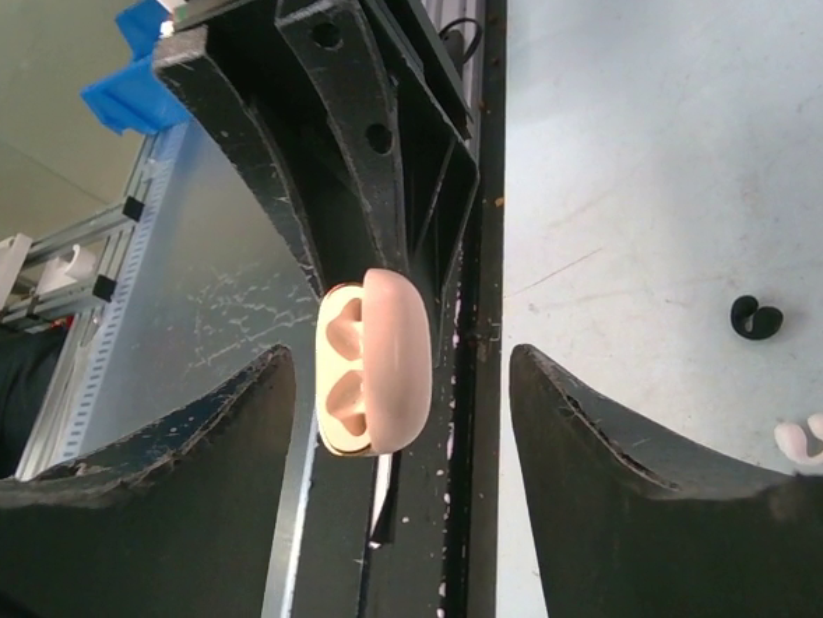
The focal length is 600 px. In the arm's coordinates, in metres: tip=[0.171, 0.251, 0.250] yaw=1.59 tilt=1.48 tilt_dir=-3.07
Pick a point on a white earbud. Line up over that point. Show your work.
White earbud: pixel (791, 436)
Going straight down, the gripper lands at: (641, 526)
Offset right in the image ≈ 0.082 m
Offset up in the image ≈ 0.029 m
Image right, in the arm's axes = (cos(yaw), sin(yaw)) = (cos(1.59), sin(1.59)) = (-0.019, 1.000)
Image up, in the arm's axes = (-sin(yaw), cos(yaw)) = (-1.000, -0.019)
Move = offset right × image right + offset up × image up = 0.082 × (-0.019, 1.000) + 0.029 × (-1.000, -0.019) = (-0.031, 0.081) m
Goal = tip + move = (0.171, 0.251) + (-0.031, 0.081) = (0.140, 0.332) m
Distance to move = √((-0.031)² + 0.081²) = 0.087 m
Lined up before the move (within 0.02 m)? 0.087 ≥ 0.02, so no
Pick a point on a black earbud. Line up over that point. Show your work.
Black earbud: pixel (758, 318)
Going straight down, the gripper lands at: (641, 526)
Offset right in the image ≈ 0.087 m
Offset up in the image ≈ 0.094 m
Image right, in the arm's axes = (cos(yaw), sin(yaw)) = (cos(1.59), sin(1.59)) = (-0.019, 1.000)
Image up, in the arm's axes = (-sin(yaw), cos(yaw)) = (-1.000, -0.019)
Move = offset right × image right + offset up × image up = 0.087 × (-0.019, 1.000) + 0.094 × (-1.000, -0.019) = (-0.096, 0.085) m
Goal = tip + move = (0.171, 0.251) + (-0.096, 0.085) = (0.075, 0.336) m
Distance to move = √((-0.096)² + 0.085²) = 0.128 m
Lined up before the move (within 0.02 m)? 0.128 ≥ 0.02, so no
